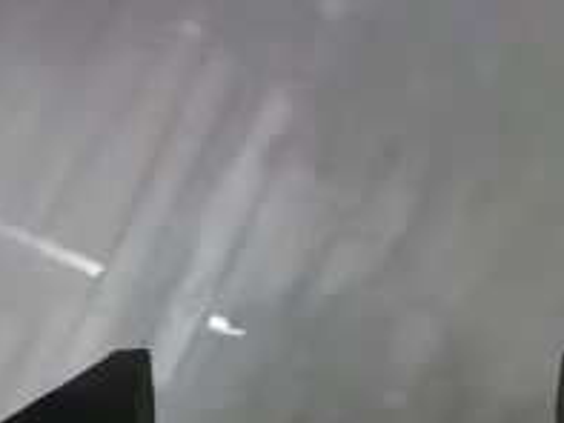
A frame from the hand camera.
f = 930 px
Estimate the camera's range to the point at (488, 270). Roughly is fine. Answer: roughly 0.17 m
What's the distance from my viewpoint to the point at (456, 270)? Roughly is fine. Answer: roughly 0.17 m
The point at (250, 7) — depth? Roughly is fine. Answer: roughly 0.18 m
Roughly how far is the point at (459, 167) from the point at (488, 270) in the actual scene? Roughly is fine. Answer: roughly 0.02 m
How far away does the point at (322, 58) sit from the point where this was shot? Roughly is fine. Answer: roughly 0.17 m
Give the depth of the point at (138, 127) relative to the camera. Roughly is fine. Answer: roughly 0.17 m
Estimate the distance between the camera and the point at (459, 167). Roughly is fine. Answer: roughly 0.17 m
